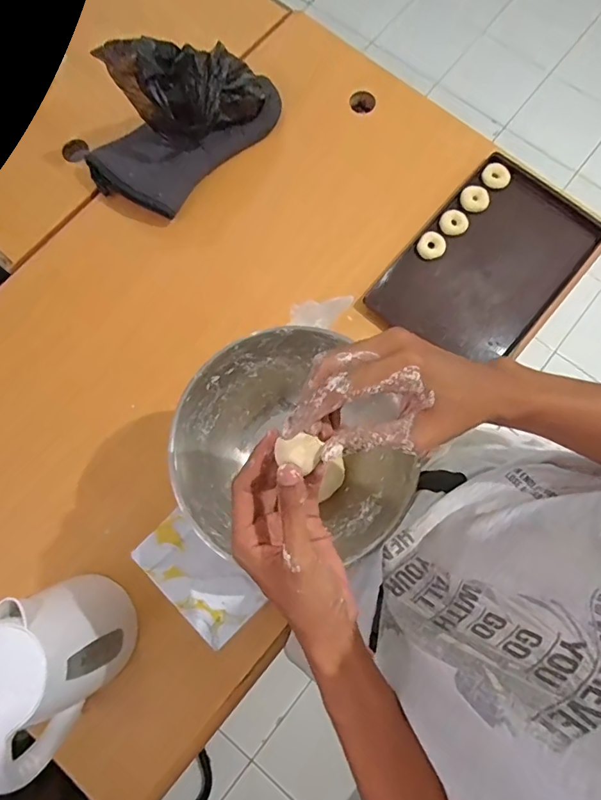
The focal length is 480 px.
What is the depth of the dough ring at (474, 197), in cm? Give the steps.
Edges: (459, 199), (490, 199)
Physical span ~ 5.3 cm
Span in pixels = 490 - 459 = 31 px
Distance from the camera = focal length * physical span / span in pixels = 480 * 5.3 / 31 = 82.1 cm
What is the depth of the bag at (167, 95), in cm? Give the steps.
Edges: (114, 83), (265, 95)
Physical span ~ 23.4 cm
Span in pixels = sqrt((265 - 114)**2 + (95 - 83)**2) = 151 px
Distance from the camera = focal length * physical span / span in pixels = 480 * 23.4 / 151 = 74.4 cm
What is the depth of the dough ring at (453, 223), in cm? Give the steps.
Edges: (438, 223), (469, 223)
Physical span ~ 5.3 cm
Span in pixels = 469 - 438 = 31 px
Distance from the camera = focal length * physical span / span in pixels = 480 * 5.3 / 31 = 82.1 cm
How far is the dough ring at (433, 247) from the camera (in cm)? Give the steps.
Edges: (415, 246), (446, 246)
Physical span ~ 5.2 cm
Span in pixels = 446 - 415 = 31 px
Distance from the camera = focal length * physical span / span in pixels = 480 * 5.2 / 31 = 80.5 cm
